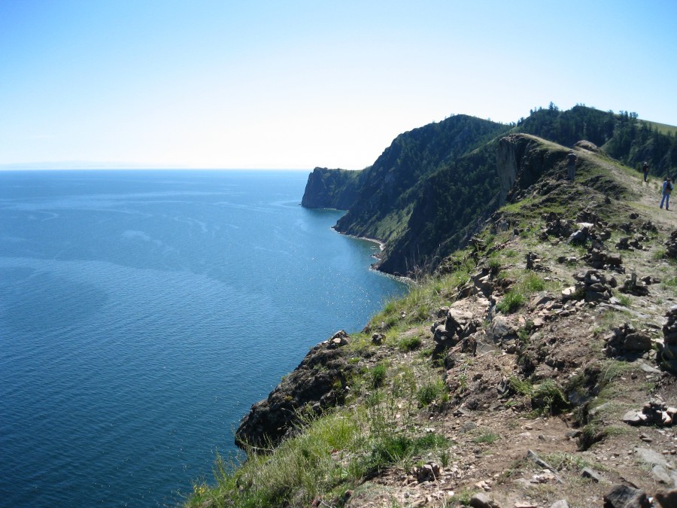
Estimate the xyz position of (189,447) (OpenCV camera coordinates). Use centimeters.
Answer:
(-1303, 1687, 3869)

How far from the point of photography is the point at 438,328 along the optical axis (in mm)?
14016

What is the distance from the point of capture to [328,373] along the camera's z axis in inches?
629

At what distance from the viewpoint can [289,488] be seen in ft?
30.5

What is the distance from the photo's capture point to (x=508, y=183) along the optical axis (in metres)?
51.4

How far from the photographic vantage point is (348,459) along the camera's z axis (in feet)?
29.2

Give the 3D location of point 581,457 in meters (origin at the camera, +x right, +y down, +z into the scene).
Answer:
(3.59, 3.00, 6.54)

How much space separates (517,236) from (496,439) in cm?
1642

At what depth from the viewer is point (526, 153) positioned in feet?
137

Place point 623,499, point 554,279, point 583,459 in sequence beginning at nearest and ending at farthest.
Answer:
point 623,499
point 583,459
point 554,279

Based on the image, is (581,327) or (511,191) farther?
(511,191)

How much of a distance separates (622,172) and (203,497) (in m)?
33.6

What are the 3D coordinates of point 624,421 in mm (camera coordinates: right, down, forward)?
(4616, 2693, 7152)

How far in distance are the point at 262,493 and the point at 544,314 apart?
809 centimetres

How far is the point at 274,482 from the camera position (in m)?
9.59

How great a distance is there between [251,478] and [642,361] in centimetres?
889

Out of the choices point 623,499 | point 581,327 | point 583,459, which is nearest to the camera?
point 623,499

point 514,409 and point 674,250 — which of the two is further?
point 674,250

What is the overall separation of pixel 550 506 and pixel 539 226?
19936 mm

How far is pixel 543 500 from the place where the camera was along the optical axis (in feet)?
19.1

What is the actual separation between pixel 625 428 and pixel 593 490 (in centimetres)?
165

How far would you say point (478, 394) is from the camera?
980 centimetres

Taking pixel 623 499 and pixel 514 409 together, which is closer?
pixel 623 499
